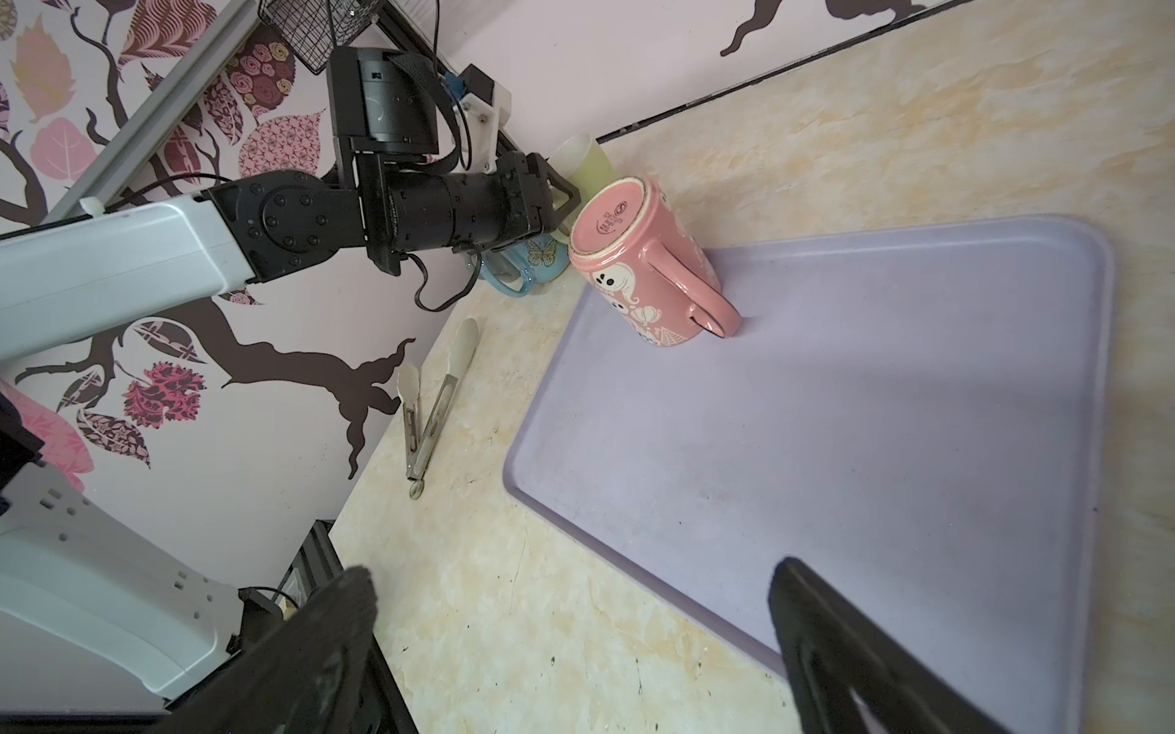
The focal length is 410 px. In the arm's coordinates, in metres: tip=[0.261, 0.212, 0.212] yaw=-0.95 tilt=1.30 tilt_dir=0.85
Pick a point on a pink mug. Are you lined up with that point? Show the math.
Pink mug: pixel (641, 273)
Where the gripper would land if lowered vertically: (819, 686)
Gap right in the image ≈ -0.014 m
Gap up in the image ≈ 0.226 m
Image right, in the arm's axes = (cos(yaw), sin(yaw)) = (cos(-0.95), sin(-0.95)) = (0.582, -0.813)
Image up, in the arm's axes = (-sin(yaw), cos(yaw)) = (0.813, 0.582)
Move = gap right * image right + gap up * image up = -0.014 * (0.582, -0.813) + 0.226 * (0.813, 0.582) = (0.176, 0.143) m
Target = tip + move = (0.261, 0.212) + (0.176, 0.143) = (0.437, 0.355) m
Distance to move = sqrt(0.176^2 + 0.143^2) = 0.227 m
Lined up (within 0.02 m)? 0.227 >= 0.02, so no
